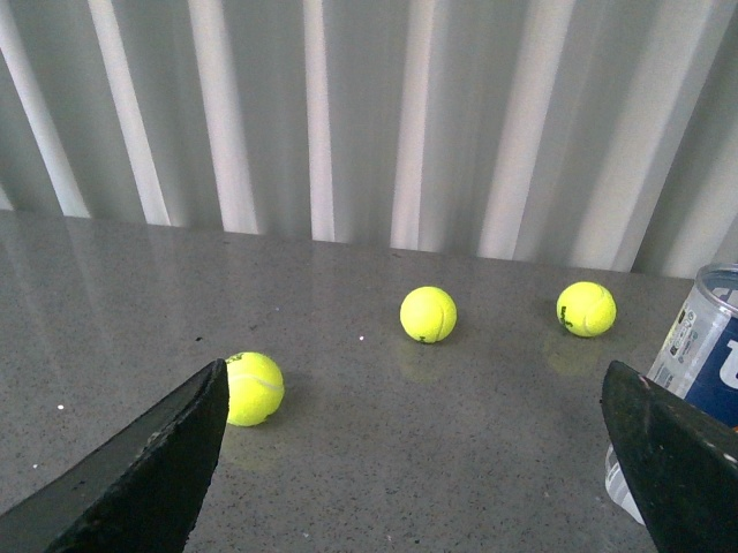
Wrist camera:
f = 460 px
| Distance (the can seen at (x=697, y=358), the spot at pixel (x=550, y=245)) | 47 cm |
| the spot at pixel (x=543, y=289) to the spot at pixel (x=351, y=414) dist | 38 cm |
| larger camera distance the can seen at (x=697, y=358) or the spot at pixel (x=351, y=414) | the spot at pixel (x=351, y=414) |
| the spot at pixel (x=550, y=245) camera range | 75 cm |
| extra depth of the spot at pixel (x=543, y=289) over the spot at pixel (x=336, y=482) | 30 cm |
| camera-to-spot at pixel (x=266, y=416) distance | 44 cm |
